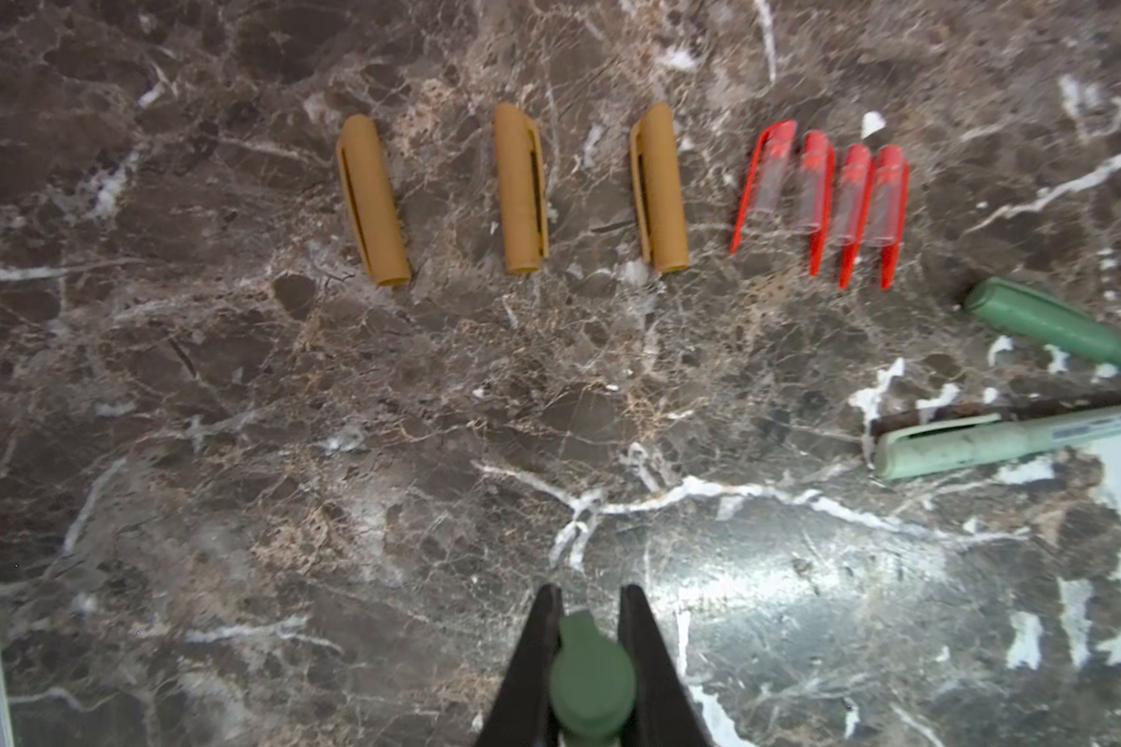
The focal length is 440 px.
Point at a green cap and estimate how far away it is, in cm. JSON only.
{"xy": [593, 670], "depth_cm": 6.2}
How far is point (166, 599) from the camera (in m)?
0.173
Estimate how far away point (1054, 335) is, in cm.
17.2
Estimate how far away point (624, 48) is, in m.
0.174
